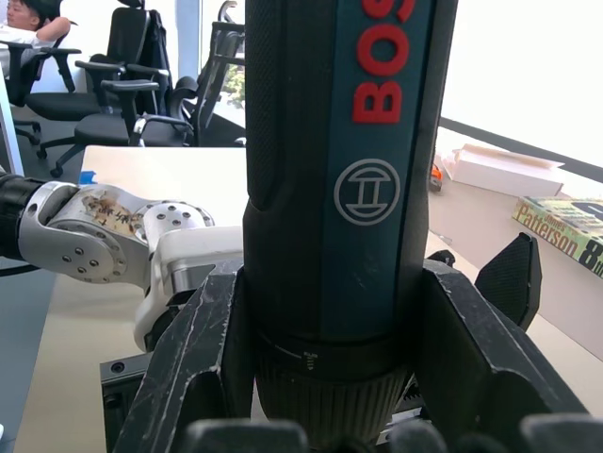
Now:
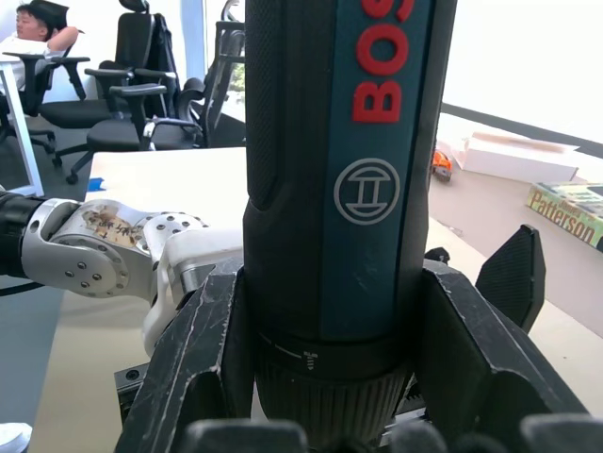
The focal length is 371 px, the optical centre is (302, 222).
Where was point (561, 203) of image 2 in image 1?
[546, 217]
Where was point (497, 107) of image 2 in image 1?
[486, 121]
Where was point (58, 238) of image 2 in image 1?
[56, 222]
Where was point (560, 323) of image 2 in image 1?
[548, 334]
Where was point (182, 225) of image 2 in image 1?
[182, 216]
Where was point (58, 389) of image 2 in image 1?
[47, 381]
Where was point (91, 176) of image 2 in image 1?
[83, 169]
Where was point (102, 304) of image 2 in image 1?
[93, 297]
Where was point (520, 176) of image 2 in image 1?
[508, 189]
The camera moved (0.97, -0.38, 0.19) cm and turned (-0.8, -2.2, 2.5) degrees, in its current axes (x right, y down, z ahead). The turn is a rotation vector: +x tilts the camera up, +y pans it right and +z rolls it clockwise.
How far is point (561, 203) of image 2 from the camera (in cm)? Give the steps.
In image 1: (546, 217)
Lens distortion: small
With the camera's turn undone = (546, 217) rotated by (0.8, 2.2, -2.5) degrees = (566, 200)
Shift in x = 566 − 561 = 5 px, too small to triangulate
Depth by eye ≈ 47.4 cm
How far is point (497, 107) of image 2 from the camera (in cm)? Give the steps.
In image 1: (486, 121)
Lens distortion: small
With the camera's turn undone = (486, 121) rotated by (0.8, 2.2, -2.5) degrees = (500, 105)
Shift in x = 500 − 497 = 3 px, too small to triangulate
Depth by eye ≈ 92.7 cm
